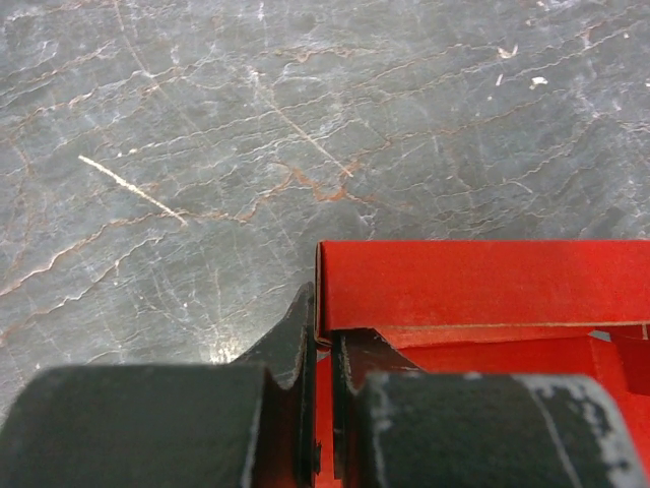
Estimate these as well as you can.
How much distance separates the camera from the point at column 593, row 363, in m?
0.18
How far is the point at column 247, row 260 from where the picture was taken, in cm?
20
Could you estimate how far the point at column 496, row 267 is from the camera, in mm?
97
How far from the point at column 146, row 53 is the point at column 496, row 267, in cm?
22
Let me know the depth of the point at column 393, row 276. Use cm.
10
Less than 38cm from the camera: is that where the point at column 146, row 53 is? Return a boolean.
true
